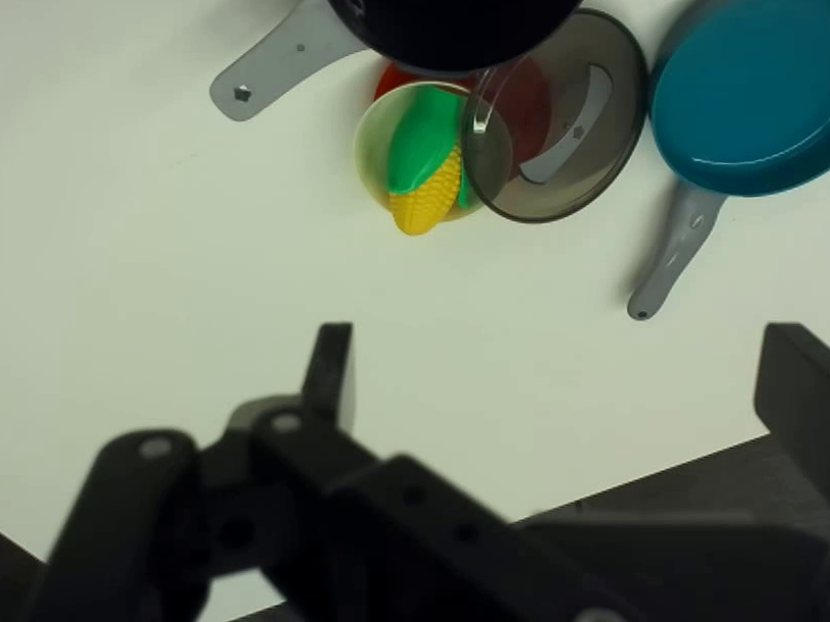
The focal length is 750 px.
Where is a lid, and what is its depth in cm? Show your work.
Location: (554, 115)
Endpoints: (470, 181), (645, 65)
Size in the image = sqrt((645 - 470)**2 + (181 - 65)**2) = 210 px
Actual size ~ 11.2 cm
Distance = focal length * actual size / size in the image = 750 * 11.2 / 210 = 40.0 cm
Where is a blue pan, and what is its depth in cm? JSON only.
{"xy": [776, 59], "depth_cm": 38.5}
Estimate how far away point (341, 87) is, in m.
0.406
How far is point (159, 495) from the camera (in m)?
0.098
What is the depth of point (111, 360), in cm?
53.2
